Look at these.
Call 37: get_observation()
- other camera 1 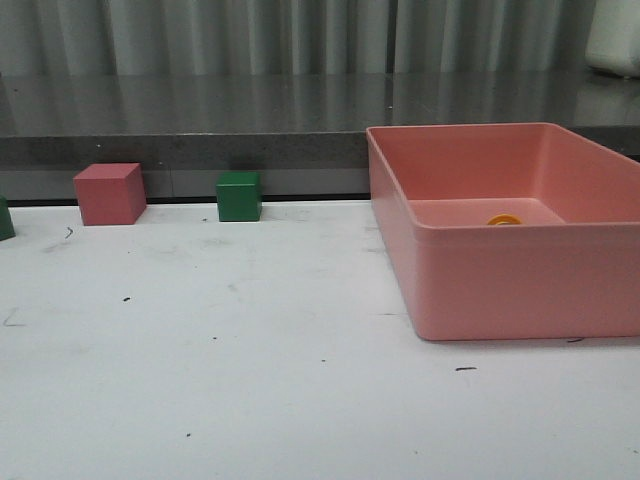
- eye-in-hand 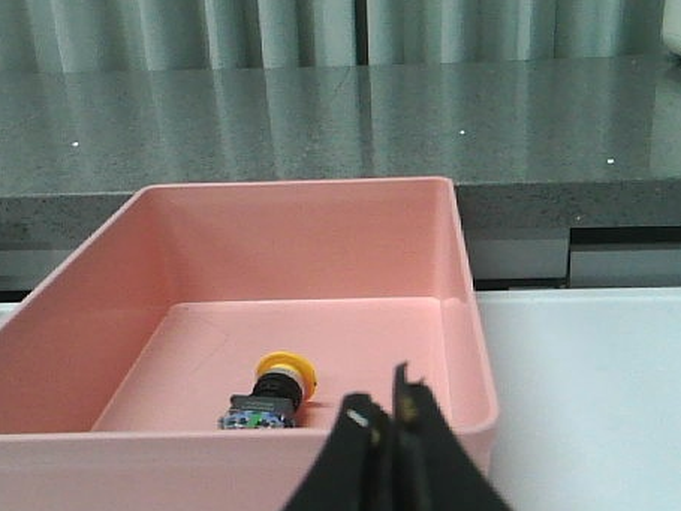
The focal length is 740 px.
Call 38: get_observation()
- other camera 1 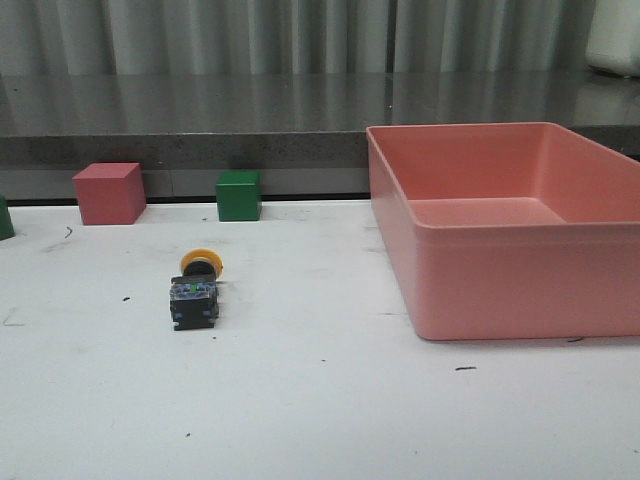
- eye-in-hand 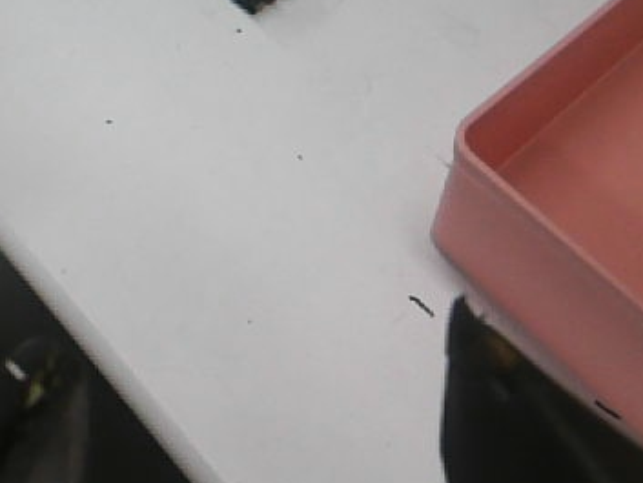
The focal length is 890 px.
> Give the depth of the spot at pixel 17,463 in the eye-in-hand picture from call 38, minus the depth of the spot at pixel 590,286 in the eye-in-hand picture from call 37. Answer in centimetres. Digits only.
-51
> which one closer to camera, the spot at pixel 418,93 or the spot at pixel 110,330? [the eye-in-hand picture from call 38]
spot at pixel 110,330
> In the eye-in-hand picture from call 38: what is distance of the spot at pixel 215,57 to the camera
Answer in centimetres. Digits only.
51
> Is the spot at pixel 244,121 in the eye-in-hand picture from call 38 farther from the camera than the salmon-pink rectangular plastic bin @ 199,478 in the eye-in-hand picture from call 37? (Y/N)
Y
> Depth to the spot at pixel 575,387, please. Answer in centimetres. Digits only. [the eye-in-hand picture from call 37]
47
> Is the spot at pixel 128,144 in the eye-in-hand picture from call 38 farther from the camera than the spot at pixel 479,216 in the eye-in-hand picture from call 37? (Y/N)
N
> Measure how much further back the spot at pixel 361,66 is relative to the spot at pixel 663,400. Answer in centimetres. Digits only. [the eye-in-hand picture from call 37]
66
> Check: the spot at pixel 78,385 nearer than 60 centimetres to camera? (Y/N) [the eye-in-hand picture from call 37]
Y
